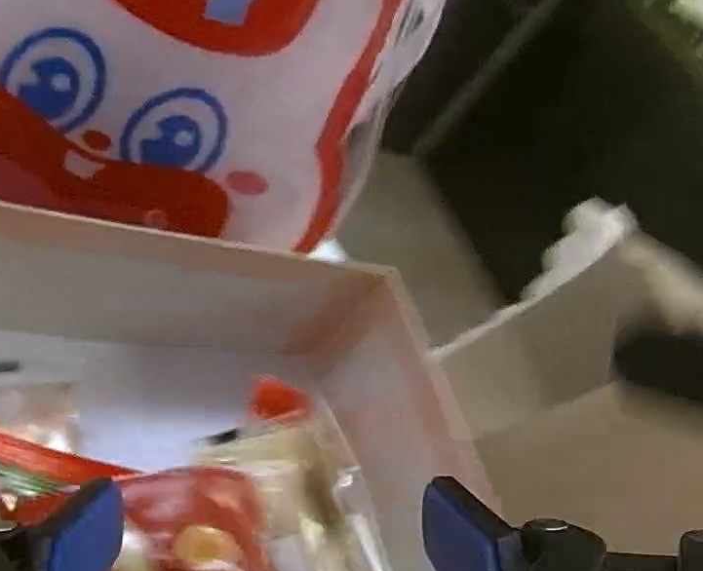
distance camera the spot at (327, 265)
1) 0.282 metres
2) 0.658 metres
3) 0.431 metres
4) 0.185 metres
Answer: 1) 0.282 metres
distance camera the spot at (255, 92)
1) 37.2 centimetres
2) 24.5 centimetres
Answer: 2) 24.5 centimetres
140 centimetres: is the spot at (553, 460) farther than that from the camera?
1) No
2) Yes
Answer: 1) No
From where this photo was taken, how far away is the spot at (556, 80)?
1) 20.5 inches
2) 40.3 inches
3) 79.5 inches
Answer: 3) 79.5 inches
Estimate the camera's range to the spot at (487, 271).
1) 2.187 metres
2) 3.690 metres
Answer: 1) 2.187 metres
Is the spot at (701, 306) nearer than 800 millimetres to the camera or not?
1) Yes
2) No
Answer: 1) Yes
